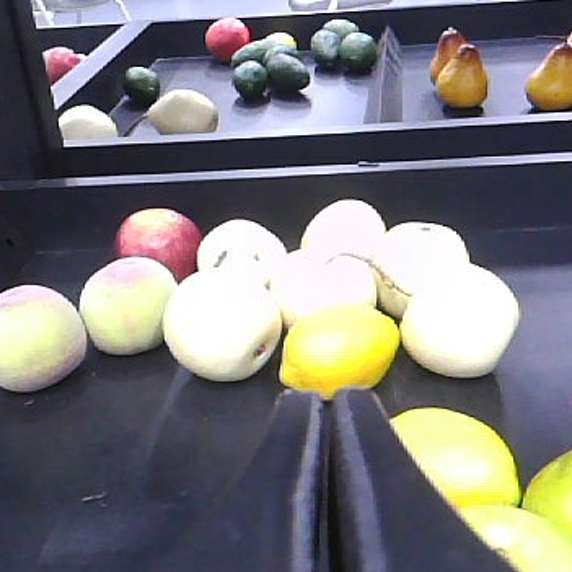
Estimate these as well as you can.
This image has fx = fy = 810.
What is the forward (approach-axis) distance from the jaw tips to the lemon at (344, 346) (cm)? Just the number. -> 38.3
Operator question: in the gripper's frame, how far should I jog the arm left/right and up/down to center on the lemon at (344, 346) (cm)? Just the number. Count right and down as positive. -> [+2.2, +18.6]
